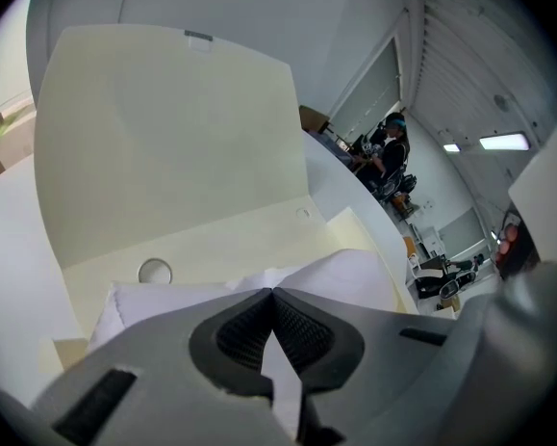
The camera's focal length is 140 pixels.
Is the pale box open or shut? Open
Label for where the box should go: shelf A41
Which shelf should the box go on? The box should go on shelf A41.
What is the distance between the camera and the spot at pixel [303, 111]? 1.138 meters.
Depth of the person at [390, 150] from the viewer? 1.078 meters.
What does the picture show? A gripper reaches toward a pale box with white paper inside on a white table, with a person in the background of the room.
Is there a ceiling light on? Yes, a ceiling light is on.
